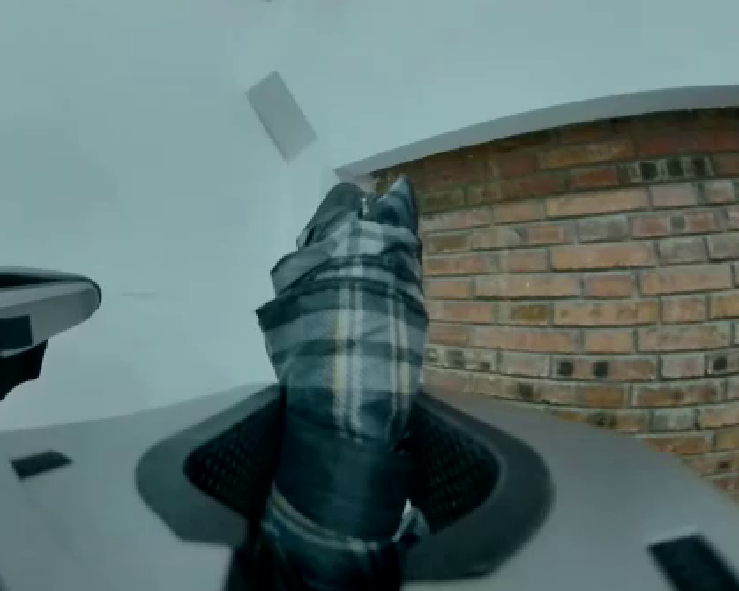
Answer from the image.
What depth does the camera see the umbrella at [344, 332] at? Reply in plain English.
From where the picture was taken, the umbrella at [344, 332] is about 0.096 metres away.
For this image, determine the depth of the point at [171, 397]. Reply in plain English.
Looking through the camera, the point at [171, 397] is about 0.490 metres away.
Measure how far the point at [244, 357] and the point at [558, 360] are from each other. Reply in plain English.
Straight-line distance, the point at [244, 357] to the point at [558, 360]: 0.749 metres.
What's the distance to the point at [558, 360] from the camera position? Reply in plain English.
Along the camera's viewing axis, the point at [558, 360] is 0.548 metres out.
